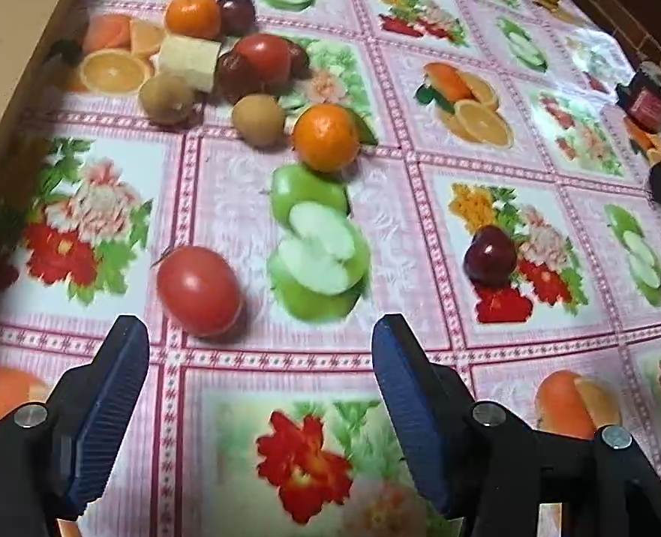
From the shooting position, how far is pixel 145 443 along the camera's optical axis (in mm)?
146

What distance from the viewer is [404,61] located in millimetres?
319

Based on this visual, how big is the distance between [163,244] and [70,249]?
0.133 ft

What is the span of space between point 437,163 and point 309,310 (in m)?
0.131

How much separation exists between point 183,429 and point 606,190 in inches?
13.34

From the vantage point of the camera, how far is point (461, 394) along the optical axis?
9.0cm

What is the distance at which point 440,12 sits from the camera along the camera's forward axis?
1.258 feet

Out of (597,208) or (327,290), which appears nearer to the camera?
(327,290)

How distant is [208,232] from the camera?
0.200 meters

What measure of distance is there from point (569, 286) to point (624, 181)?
0.161m

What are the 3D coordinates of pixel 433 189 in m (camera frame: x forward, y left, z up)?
(0.257, -0.059, 0.043)

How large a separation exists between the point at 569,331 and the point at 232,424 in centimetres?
18.5

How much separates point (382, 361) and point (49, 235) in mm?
149

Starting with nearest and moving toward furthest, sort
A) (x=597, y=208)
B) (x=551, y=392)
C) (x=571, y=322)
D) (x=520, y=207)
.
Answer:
(x=551, y=392)
(x=571, y=322)
(x=520, y=207)
(x=597, y=208)

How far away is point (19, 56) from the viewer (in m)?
0.208

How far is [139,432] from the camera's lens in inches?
5.80

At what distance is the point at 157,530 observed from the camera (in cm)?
12.8

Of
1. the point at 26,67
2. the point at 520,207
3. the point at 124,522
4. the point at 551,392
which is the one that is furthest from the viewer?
the point at 520,207

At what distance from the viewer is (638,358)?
0.239 meters

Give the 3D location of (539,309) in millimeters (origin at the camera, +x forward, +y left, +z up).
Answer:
(236, -115, -25)

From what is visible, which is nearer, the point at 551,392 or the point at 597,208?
the point at 551,392

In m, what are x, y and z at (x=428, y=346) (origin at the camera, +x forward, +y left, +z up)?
(0.204, -0.044, -0.036)

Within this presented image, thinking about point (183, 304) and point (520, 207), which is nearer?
point (183, 304)
